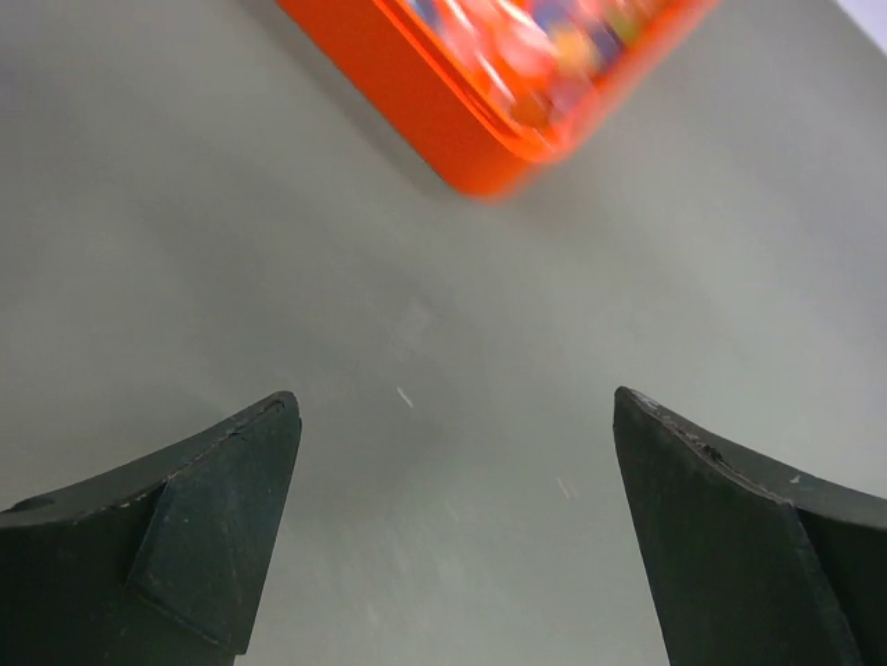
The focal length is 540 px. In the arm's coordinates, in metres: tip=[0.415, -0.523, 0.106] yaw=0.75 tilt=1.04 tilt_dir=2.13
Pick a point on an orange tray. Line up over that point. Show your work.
Orange tray: pixel (383, 47)
Where the gripper would land: (396, 406)
Offset right in the picture ~ -0.016 m
Offset up in the picture ~ 0.131 m
Picture right, in the arm's axes = (cos(yaw), sin(yaw)) = (cos(0.75), sin(0.75)) = (0.732, 0.682)
Picture up, in the arm's axes = (-sin(yaw), cos(yaw)) = (-0.682, 0.732)
Move = offset right * picture right + offset up * picture up = -0.016 * (0.732, 0.682) + 0.131 * (-0.682, 0.732) = (-0.101, 0.085) m
Goal = tip + move = (0.415, -0.523) + (-0.101, 0.085) = (0.314, -0.438) m
Length of the move = sqrt((-0.101)**2 + 0.085**2) = 0.132 m
Lined up before moving (within 0.02 m)? 0.132 >= 0.02, so no
